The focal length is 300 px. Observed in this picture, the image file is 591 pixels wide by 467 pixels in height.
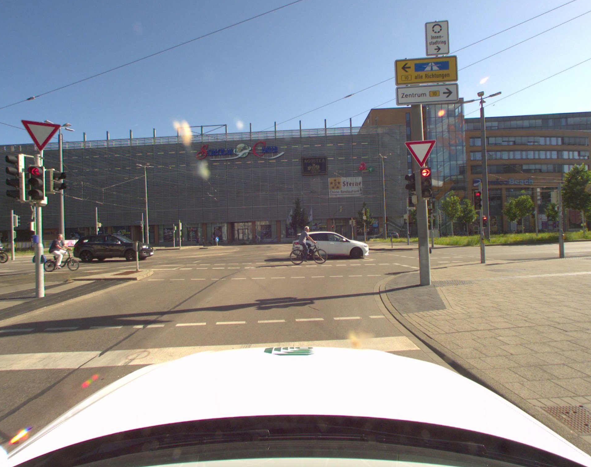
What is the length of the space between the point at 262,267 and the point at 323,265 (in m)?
2.80

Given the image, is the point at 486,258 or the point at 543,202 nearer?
the point at 486,258

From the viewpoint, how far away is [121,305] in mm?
6294

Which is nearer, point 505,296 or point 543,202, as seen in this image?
point 505,296

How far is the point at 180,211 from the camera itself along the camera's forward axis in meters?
63.3

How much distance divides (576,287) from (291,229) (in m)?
57.0

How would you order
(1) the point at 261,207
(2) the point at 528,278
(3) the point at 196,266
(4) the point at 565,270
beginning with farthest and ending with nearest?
(1) the point at 261,207 → (3) the point at 196,266 → (4) the point at 565,270 → (2) the point at 528,278

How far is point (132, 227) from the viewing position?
6397cm

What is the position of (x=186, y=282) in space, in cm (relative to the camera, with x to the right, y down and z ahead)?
(-349, 152, 935)

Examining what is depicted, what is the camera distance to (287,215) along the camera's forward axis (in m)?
62.9

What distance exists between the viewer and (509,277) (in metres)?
8.80

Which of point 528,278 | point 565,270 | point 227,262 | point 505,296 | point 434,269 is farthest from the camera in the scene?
point 227,262

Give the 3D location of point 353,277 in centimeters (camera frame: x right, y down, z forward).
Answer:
(194, 148, 1033)

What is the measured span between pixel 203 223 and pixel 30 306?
59.3 metres

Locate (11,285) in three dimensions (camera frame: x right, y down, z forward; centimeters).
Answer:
(-909, 164, 918)

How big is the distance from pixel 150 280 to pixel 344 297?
260 inches

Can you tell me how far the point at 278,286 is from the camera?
28.5 ft

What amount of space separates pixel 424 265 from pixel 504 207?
69497mm

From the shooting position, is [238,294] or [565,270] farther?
[565,270]

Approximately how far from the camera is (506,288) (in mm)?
7222

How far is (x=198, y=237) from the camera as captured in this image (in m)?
55.1

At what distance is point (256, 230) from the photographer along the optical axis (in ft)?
209

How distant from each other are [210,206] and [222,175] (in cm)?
710
